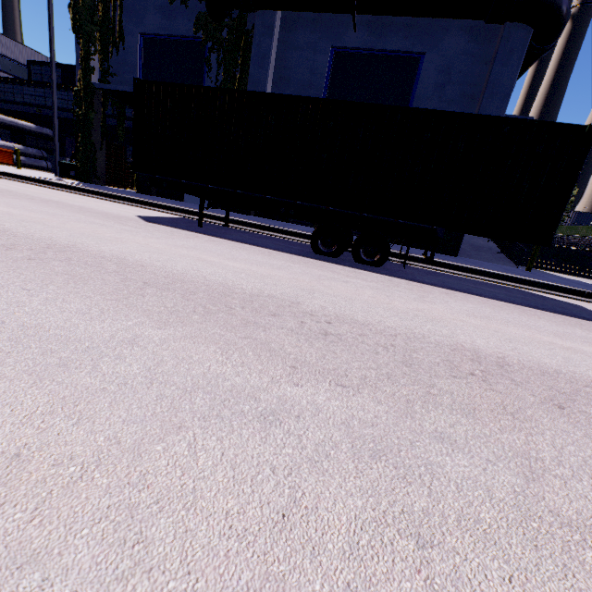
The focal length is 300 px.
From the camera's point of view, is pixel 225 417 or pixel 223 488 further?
pixel 225 417

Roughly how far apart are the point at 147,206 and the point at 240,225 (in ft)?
12.7

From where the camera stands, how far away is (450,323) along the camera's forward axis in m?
3.76

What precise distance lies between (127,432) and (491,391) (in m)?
2.36

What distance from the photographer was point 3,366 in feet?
4.92

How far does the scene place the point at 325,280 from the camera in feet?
15.8

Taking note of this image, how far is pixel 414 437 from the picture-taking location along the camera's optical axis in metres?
1.55

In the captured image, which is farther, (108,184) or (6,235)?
(108,184)

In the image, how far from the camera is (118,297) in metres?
2.62

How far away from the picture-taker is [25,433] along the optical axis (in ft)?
3.81

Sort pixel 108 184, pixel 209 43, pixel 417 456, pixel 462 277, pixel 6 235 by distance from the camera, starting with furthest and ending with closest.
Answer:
pixel 108 184, pixel 209 43, pixel 462 277, pixel 6 235, pixel 417 456

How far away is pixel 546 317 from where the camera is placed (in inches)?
204

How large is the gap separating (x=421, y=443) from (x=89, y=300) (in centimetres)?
264

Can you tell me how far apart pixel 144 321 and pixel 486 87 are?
15092 millimetres

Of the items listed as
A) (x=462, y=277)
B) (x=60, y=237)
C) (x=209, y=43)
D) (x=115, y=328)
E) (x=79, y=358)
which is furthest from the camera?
(x=209, y=43)

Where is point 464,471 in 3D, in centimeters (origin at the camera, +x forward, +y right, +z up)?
(139, 79, -82)

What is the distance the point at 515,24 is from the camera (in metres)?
10.9

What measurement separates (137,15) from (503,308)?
20.7 m

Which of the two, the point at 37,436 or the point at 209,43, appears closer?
the point at 37,436

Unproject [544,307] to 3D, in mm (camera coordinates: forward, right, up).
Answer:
(6176, 5182, -241)

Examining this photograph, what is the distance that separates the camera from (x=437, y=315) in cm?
398

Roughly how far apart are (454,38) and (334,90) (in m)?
4.95

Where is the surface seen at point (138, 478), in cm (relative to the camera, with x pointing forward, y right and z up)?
(107, -57, -66)
